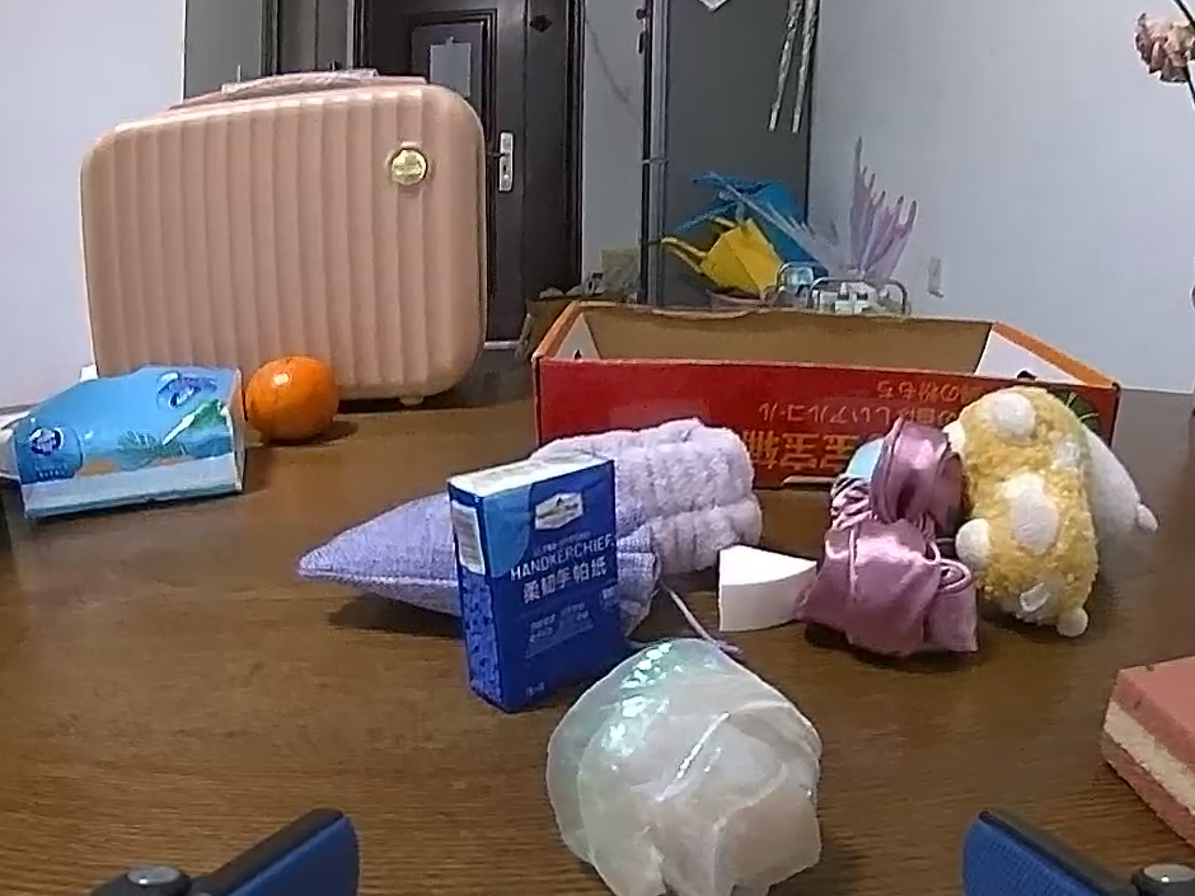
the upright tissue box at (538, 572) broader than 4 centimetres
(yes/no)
yes
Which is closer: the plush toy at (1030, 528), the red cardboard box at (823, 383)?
the plush toy
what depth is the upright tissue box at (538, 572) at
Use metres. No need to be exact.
0.30 metres
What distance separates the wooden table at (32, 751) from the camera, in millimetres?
267 millimetres
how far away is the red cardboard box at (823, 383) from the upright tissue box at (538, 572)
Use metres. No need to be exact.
0.24 metres
